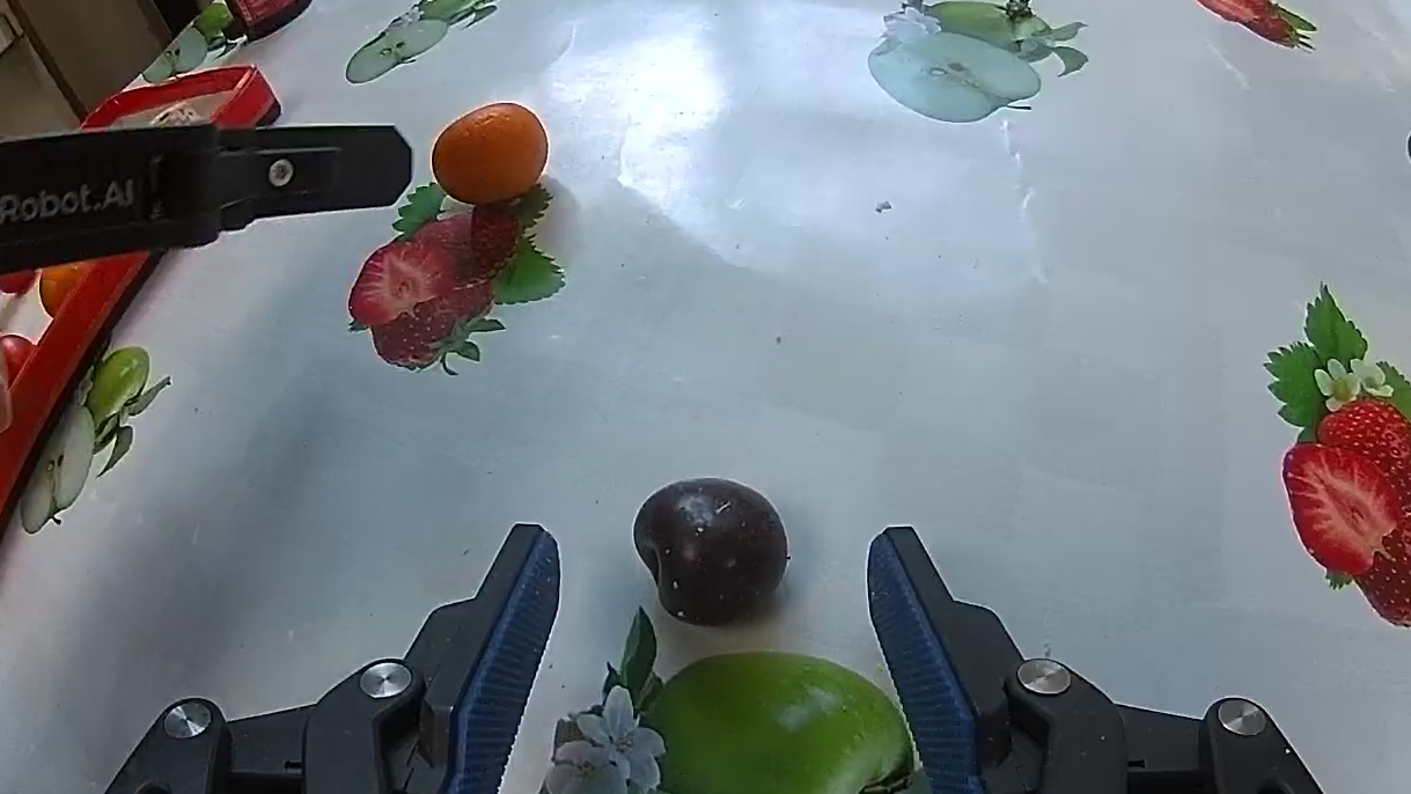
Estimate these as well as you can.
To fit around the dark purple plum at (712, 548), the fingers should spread 0.025 m.
